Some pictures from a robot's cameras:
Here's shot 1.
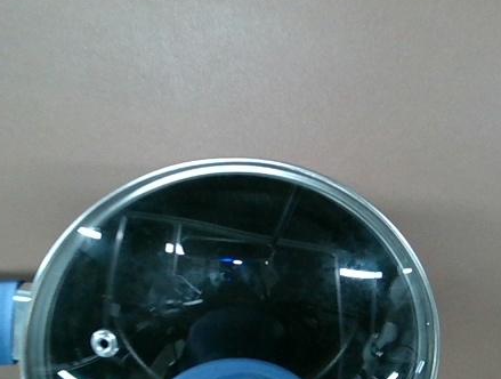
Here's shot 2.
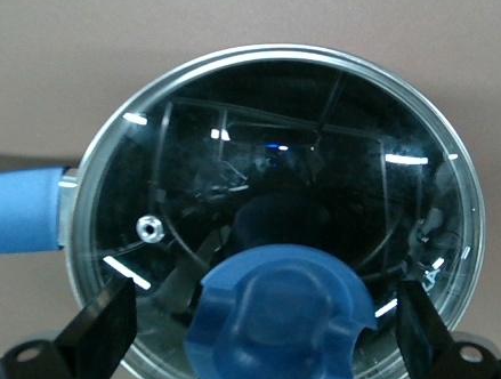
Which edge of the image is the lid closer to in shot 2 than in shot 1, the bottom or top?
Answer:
top
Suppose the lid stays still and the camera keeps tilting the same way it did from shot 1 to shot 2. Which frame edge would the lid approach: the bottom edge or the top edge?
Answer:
the top edge
